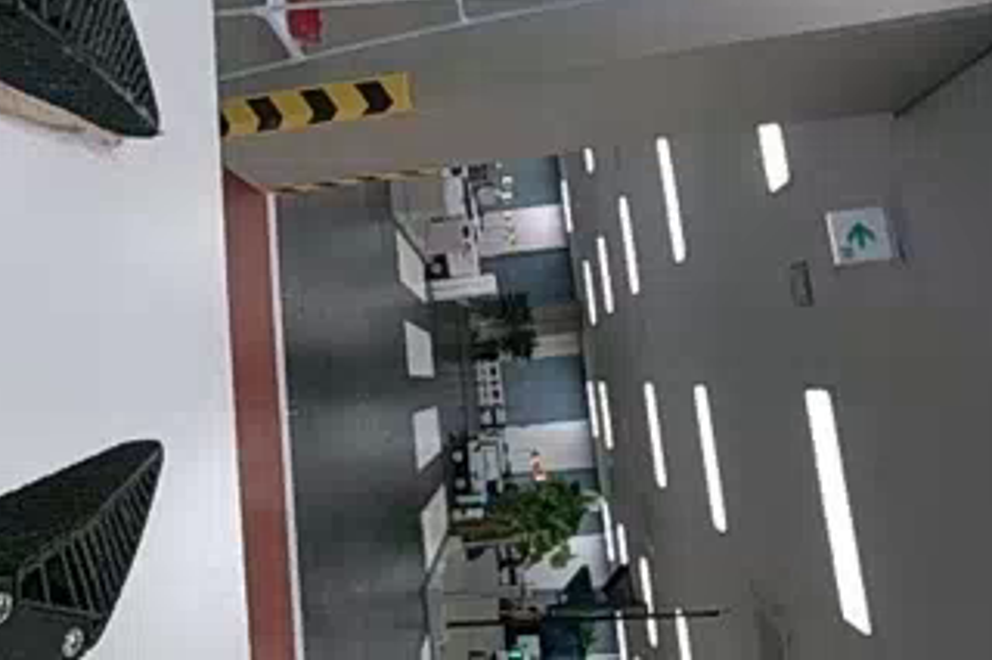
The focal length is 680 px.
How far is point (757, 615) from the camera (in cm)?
519.1
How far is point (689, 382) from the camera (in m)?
6.49
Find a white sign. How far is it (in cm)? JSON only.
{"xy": [860, 227], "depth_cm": 278.0}
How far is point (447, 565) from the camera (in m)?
7.17
